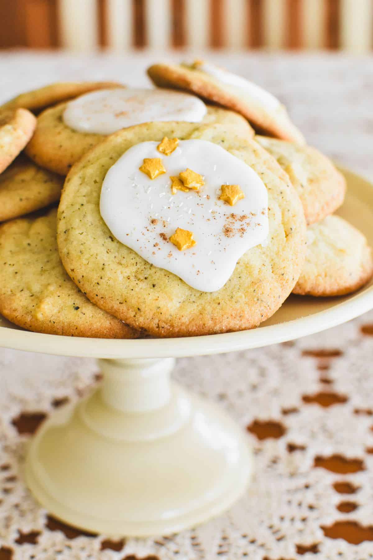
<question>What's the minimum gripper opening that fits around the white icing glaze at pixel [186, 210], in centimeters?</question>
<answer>5 cm wide.</answer>
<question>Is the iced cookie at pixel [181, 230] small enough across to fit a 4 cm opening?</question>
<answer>No.</answer>
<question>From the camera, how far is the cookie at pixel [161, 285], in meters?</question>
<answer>Approximately 0.28 m.</answer>
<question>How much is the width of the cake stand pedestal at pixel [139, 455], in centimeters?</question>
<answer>Looks like 9 cm.</answer>
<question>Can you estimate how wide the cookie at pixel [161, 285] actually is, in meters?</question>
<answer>Around 0.07 m across.</answer>
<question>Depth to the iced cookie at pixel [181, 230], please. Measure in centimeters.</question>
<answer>Somewhere near 28 cm.</answer>
